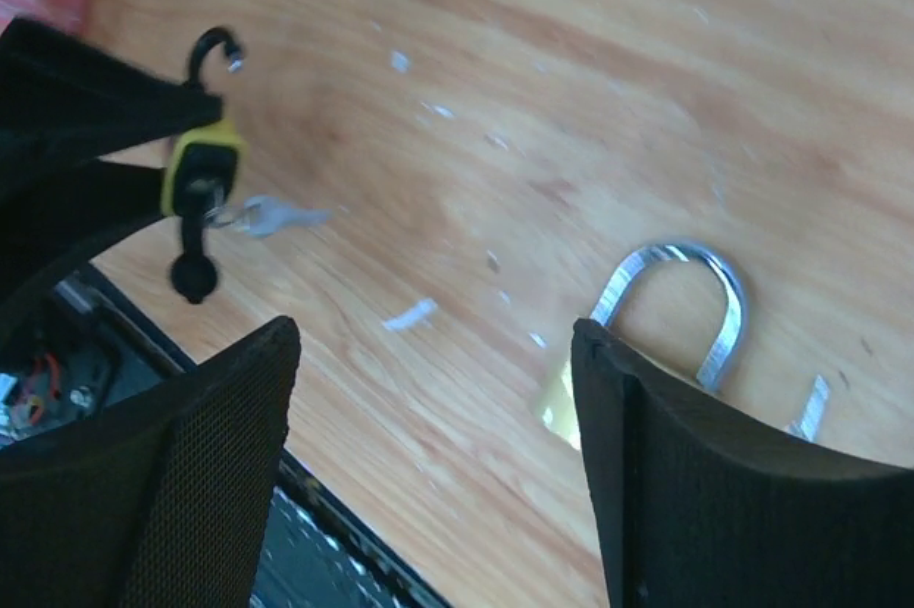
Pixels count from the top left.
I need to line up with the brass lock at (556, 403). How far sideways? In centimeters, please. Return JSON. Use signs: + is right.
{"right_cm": 4.9}
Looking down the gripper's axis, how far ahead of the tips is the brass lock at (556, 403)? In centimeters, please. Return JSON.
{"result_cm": 5.3}
